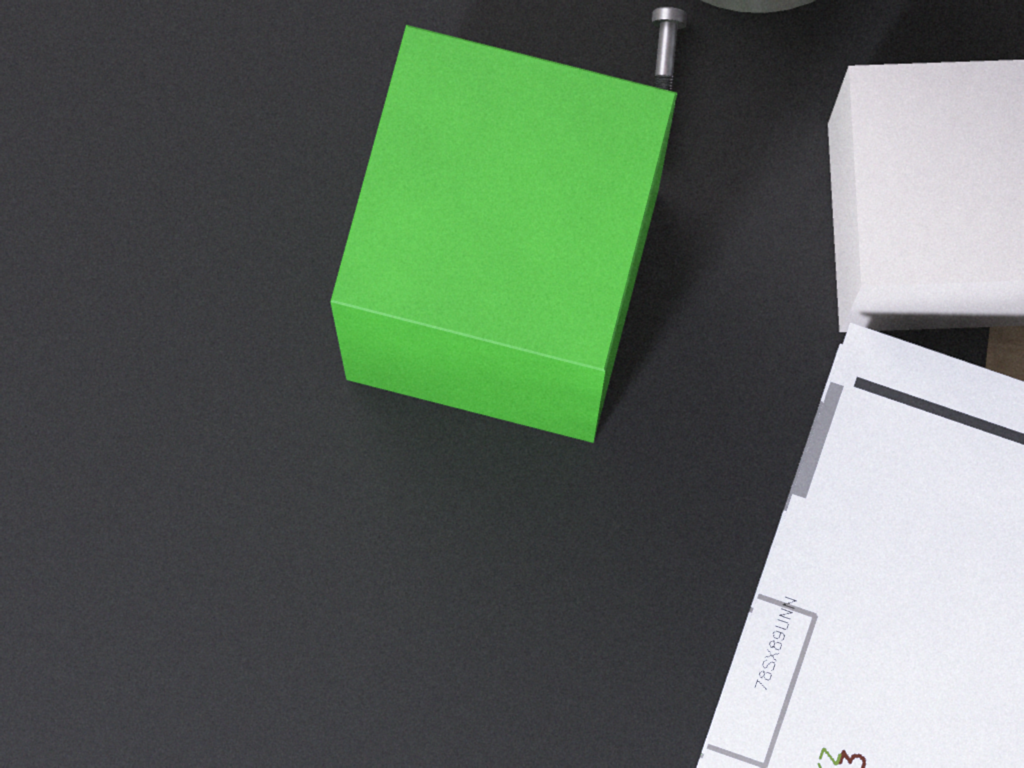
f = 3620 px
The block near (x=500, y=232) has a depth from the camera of 71 centimeters.
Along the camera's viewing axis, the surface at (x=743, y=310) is 79 centimeters out.
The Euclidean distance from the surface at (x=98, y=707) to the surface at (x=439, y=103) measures 16 centimeters.
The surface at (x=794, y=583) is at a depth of 75 centimeters.
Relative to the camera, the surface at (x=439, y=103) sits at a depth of 71 centimeters.
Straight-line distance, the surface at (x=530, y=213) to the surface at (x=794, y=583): 10 centimeters.
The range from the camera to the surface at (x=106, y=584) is 78 centimeters.
